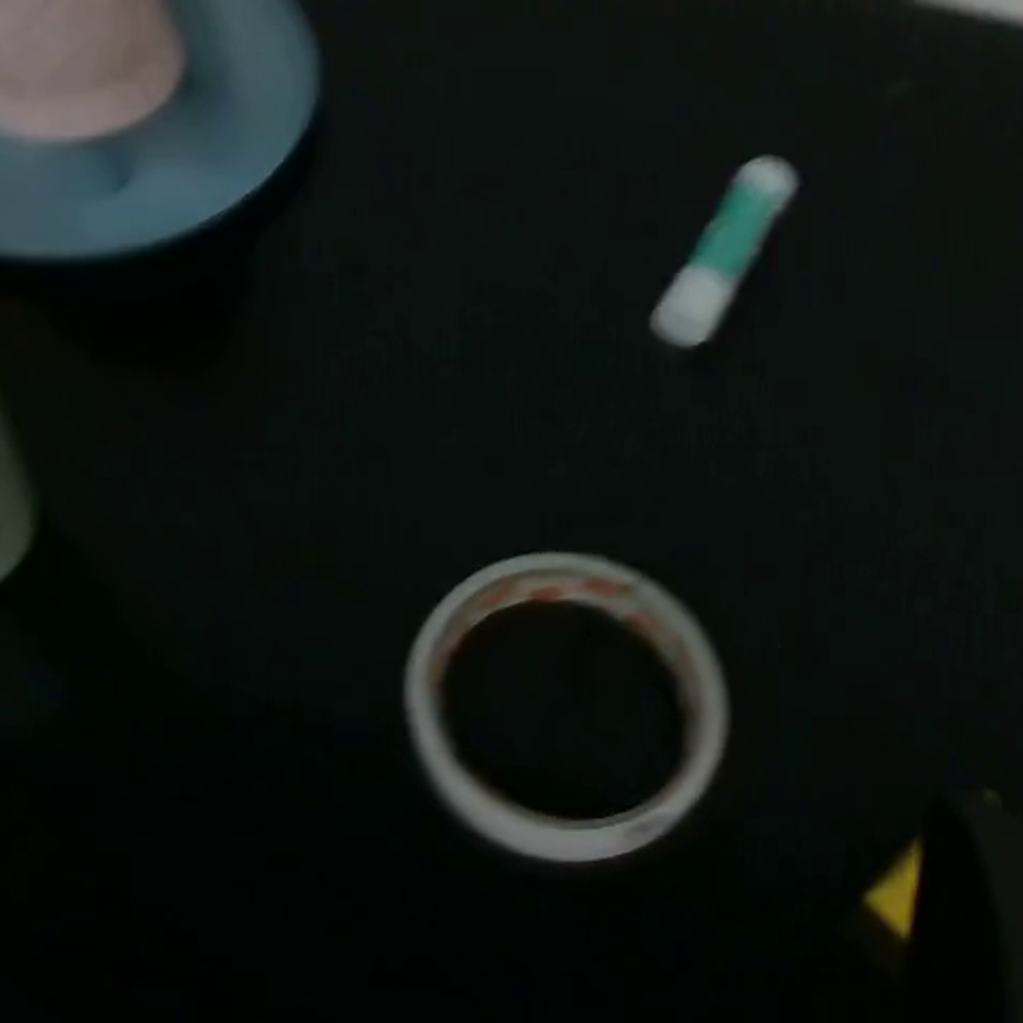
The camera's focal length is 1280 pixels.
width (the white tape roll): 98 mm
